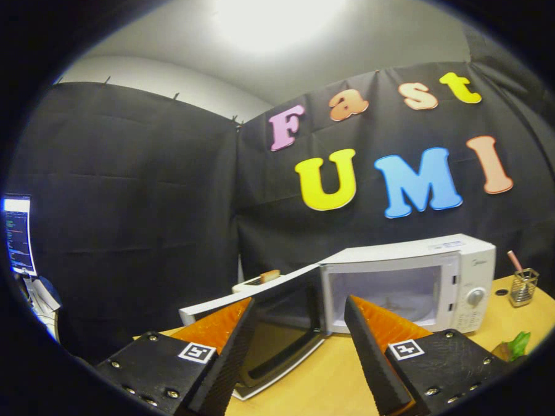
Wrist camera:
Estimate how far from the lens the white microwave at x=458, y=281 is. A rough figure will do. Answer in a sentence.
The estimated depth of the white microwave at x=458, y=281 from the camera is 237 millimeters.
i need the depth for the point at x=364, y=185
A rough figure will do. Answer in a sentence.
The distance between the lens and the point at x=364, y=185 is 802 millimeters.
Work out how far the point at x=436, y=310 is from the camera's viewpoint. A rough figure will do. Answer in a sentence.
The point at x=436, y=310 appears at a camera distance of 272 millimeters.
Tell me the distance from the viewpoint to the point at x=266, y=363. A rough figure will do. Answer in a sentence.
From the viewpoint of this photo, the point at x=266, y=363 is 244 millimeters away.
